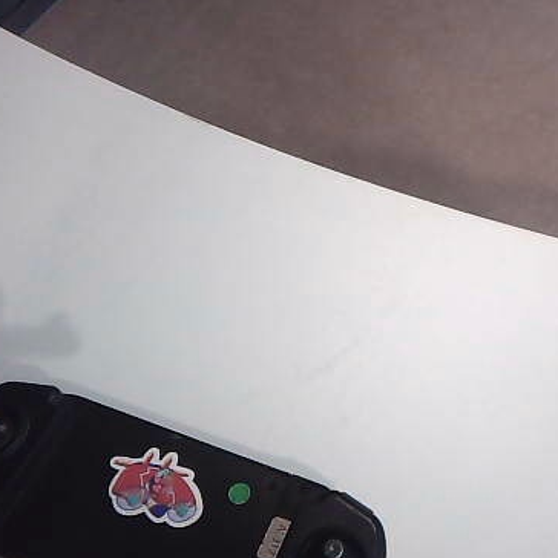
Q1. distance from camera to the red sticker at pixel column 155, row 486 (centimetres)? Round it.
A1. 33 cm

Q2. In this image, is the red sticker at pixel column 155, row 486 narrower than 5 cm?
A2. yes

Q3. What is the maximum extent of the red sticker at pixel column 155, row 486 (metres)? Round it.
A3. 0.04 m

